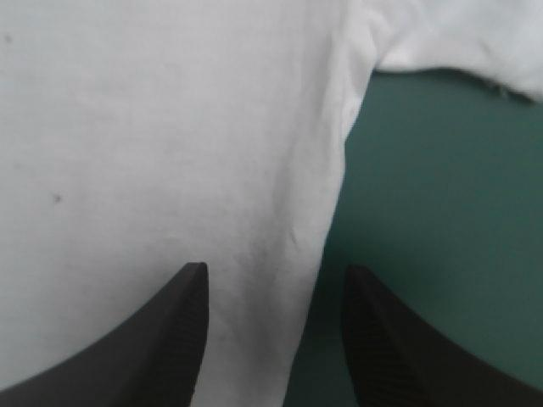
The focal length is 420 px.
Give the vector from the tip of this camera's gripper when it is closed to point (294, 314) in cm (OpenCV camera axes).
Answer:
(0.7, 1.0, 1.5)

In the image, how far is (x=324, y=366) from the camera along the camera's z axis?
5.43 inches

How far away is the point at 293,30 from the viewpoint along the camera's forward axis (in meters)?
0.135

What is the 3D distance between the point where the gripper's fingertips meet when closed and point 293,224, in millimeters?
25

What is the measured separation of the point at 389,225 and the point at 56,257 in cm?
10.9

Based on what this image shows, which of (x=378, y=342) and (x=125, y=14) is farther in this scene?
(x=125, y=14)

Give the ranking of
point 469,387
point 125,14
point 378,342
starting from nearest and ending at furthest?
point 469,387, point 378,342, point 125,14

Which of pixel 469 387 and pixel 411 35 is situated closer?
pixel 469 387

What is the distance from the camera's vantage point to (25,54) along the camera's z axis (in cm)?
13.5

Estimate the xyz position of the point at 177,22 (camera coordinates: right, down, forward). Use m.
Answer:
(-0.030, -0.052, 0.135)

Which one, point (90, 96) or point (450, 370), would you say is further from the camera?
point (90, 96)

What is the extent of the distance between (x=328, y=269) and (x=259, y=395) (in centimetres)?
4.7

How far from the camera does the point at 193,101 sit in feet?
0.450

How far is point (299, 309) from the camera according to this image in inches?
5.39

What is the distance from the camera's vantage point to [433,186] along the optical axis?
0.137 meters

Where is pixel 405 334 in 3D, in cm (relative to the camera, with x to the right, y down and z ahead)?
(2.7, 3.0, 8.3)

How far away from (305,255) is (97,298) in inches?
2.70

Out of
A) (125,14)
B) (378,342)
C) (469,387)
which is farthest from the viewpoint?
(125,14)

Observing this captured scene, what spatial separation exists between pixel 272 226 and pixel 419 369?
73mm

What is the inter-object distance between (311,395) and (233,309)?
0.039m

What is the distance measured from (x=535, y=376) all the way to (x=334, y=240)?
0.078 meters

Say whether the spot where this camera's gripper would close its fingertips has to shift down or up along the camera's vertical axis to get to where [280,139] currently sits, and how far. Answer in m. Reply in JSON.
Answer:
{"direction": "up", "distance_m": 0.047}

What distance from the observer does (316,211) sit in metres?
0.137

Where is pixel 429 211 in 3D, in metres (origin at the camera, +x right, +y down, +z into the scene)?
(0.052, 0.009, 0.138)

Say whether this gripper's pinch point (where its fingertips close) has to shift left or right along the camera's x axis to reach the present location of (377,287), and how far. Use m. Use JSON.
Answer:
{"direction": "right", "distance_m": 0.025}

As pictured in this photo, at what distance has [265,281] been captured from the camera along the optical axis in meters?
0.137

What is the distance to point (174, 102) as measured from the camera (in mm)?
137
